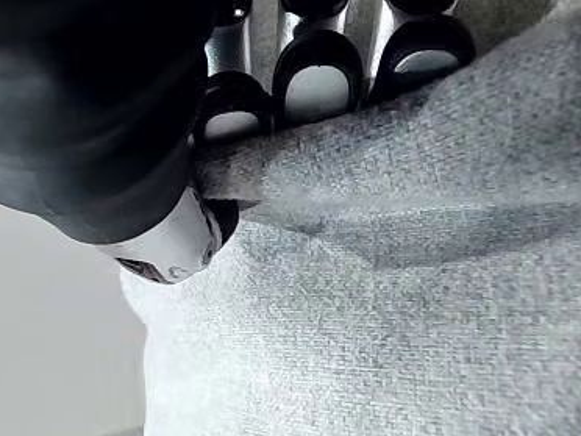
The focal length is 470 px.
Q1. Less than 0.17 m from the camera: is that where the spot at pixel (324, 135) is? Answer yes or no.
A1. yes

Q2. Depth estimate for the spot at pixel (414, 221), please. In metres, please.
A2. about 0.108 m

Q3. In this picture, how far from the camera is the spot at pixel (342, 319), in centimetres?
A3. about 10.4 cm

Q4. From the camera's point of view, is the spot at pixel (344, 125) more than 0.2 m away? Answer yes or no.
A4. no

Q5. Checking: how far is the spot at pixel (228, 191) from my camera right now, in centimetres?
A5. about 11.5 cm

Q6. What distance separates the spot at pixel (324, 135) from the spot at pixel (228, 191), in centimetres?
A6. about 3.0 cm

